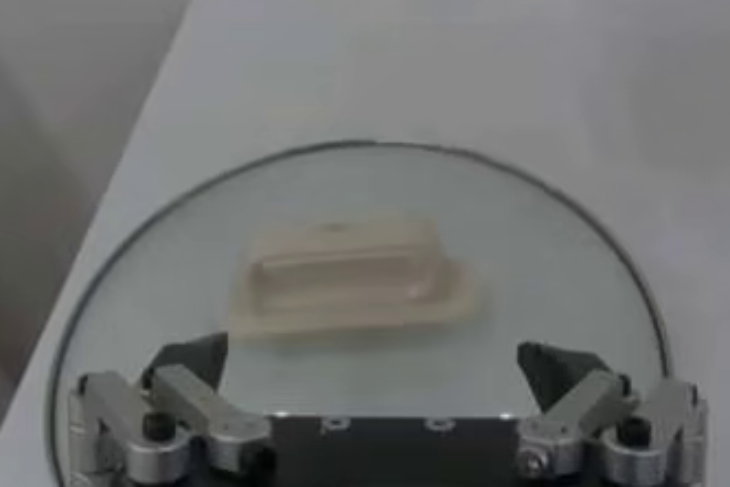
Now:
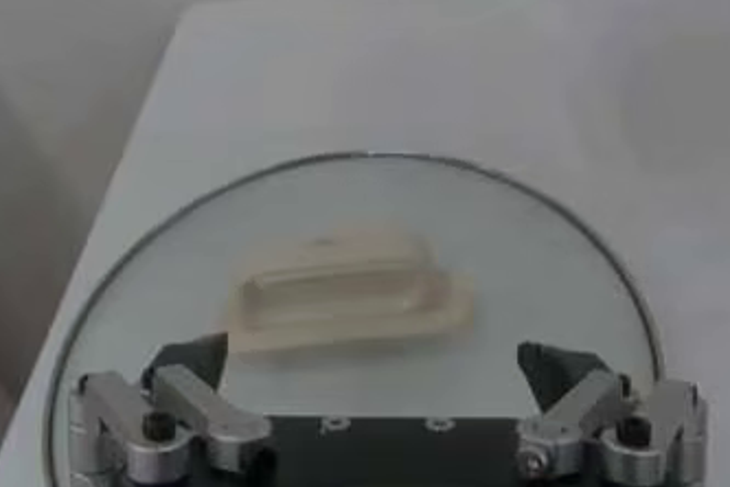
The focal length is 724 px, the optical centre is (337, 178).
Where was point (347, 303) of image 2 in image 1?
[354, 290]
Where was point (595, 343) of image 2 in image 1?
[597, 340]
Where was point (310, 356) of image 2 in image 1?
[315, 342]
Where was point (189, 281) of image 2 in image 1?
[195, 265]
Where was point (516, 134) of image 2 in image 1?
[526, 128]
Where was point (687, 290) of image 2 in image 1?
[696, 288]
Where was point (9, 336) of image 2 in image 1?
[9, 318]
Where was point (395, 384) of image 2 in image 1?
[400, 373]
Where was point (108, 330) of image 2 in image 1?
[112, 310]
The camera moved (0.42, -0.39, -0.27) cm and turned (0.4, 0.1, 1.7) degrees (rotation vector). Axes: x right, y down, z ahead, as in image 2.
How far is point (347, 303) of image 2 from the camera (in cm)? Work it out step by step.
Same point in image 1: (354, 290)
Lens distortion: small
Corrected for the turn = (354, 290) rotated by (-0.4, -0.1, -1.7) degrees = (356, 295)
Shift in x = 356 - 347 = 9 px, too small to triangulate
Depth by eye ≈ 32.1 cm
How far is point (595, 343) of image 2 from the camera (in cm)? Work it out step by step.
Same point in image 1: (597, 340)
Lens distortion: small
Corrected for the turn = (597, 340) rotated by (-0.4, -0.1, -1.7) degrees = (601, 337)
Shift in x = 601 - 595 = 6 px, too small to triangulate
Depth by eye ≈ 32.7 cm
